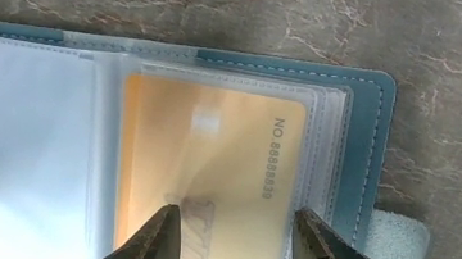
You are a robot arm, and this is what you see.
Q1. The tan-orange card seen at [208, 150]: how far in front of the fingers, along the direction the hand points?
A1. 18 mm

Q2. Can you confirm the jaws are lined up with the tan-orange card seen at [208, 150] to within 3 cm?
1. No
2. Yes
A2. 2. Yes

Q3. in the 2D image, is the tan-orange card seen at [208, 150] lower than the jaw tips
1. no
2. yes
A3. 1. no

